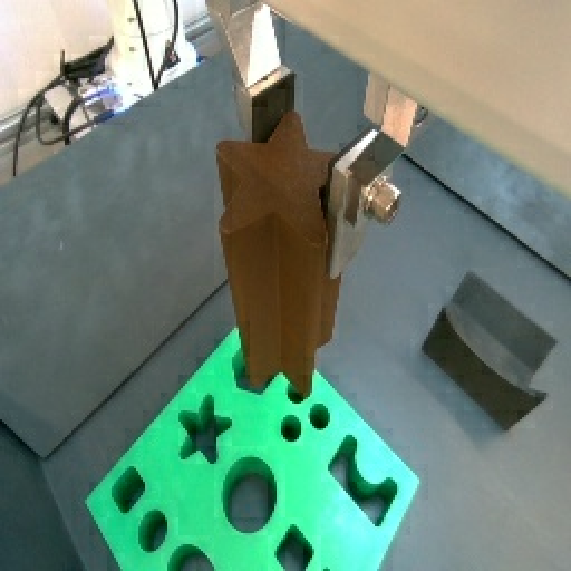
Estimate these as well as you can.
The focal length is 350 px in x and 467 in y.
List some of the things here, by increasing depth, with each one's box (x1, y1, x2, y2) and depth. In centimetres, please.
- green shape sorter board: [87, 330, 419, 571]; 33.5 cm
- dark brown curved block: [424, 272, 555, 430]; 45.7 cm

